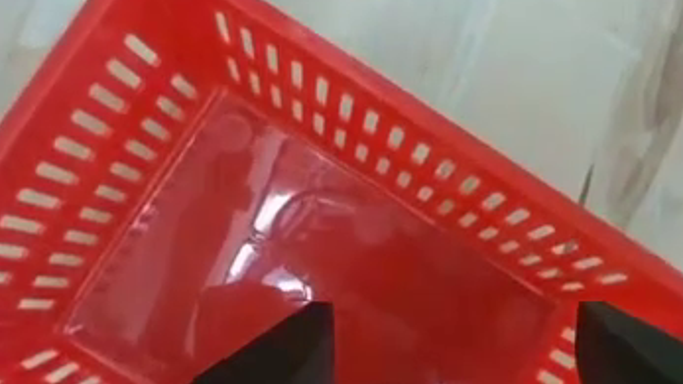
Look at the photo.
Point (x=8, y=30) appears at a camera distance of 7.9 inches.
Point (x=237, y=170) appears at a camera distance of 7.5 inches.
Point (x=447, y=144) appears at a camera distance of 5.3 inches.
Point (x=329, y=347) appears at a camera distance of 3.8 inches.
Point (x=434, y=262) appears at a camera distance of 7.3 inches.
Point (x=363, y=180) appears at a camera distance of 7.4 inches.
